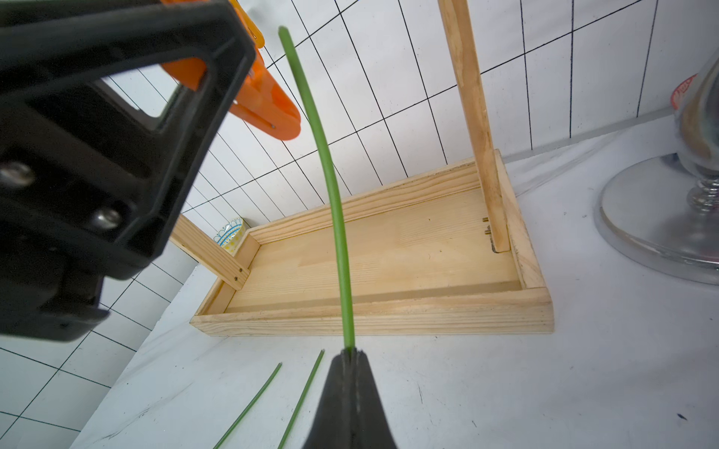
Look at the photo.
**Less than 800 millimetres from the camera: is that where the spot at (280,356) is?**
Yes

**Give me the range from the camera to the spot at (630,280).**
Roughly 23.9 centimetres from the viewpoint.

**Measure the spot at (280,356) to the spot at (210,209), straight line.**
Looks like 51.2 centimetres.

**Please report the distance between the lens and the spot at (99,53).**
5.1 centimetres or so.

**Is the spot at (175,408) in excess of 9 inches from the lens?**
Yes

